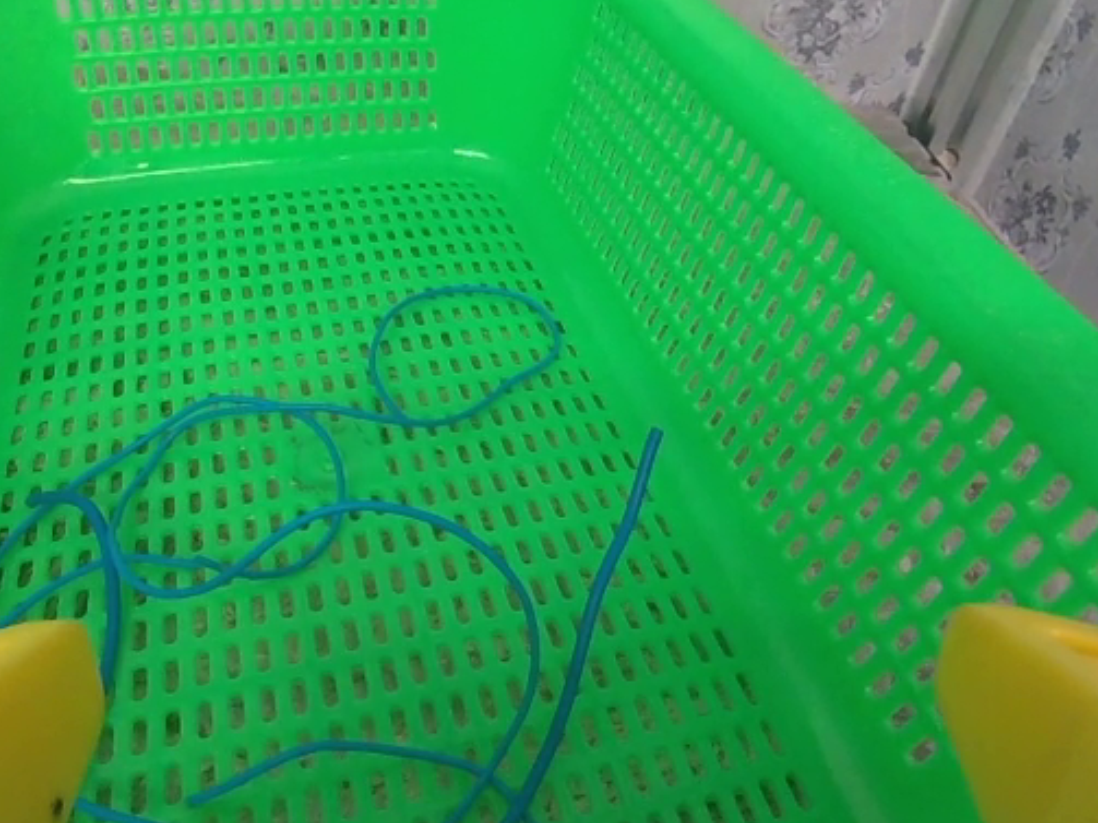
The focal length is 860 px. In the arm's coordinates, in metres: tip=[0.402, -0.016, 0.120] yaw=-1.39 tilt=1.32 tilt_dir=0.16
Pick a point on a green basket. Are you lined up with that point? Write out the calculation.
Green basket: pixel (791, 354)
Going straight down, the gripper lands: below the picture
Error right in the picture: about 0.074 m
Error up in the picture: about 0.109 m
Picture right, in the arm's axes = (cos(yaw), sin(yaw)) = (cos(-1.39), sin(-1.39)) = (0.180, -0.984)
Picture up, in the arm's axes = (-sin(yaw), cos(yaw)) = (0.984, 0.180)
Move = error right * picture right + error up * picture up = 0.074 * (0.180, -0.984) + 0.109 * (0.984, 0.180) = (0.121, -0.053) m
New position = tip + move = (0.402, -0.016) + (0.121, -0.053) = (0.523, -0.069) m
Length of the move = sqrt(0.121^2 + (-0.053)^2) = 0.132 m
Lined up (within 0.02 m)? 0.132 >= 0.02, so no
